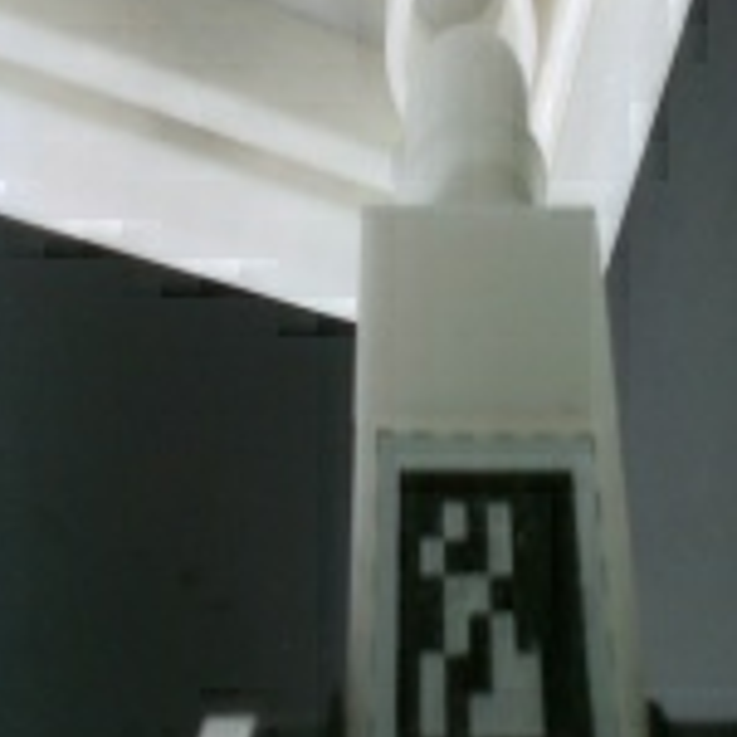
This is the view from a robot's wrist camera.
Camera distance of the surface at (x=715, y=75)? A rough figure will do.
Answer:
~204 mm
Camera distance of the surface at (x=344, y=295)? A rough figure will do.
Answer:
~200 mm
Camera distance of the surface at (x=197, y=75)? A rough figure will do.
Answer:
~181 mm
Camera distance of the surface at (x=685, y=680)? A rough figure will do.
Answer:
~318 mm
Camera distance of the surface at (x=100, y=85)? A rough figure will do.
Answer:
~180 mm
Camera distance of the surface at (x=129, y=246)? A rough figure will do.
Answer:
~196 mm
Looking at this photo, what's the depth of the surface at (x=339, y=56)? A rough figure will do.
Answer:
~196 mm
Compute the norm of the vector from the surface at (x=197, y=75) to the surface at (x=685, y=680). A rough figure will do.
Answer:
~248 mm
